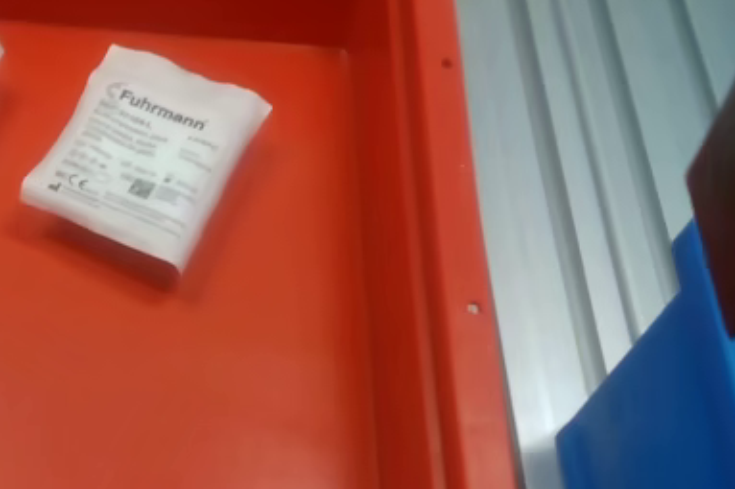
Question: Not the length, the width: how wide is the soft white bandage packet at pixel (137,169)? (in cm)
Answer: approximately 6.6 cm

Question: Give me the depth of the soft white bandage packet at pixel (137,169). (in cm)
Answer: approximately 44.5 cm

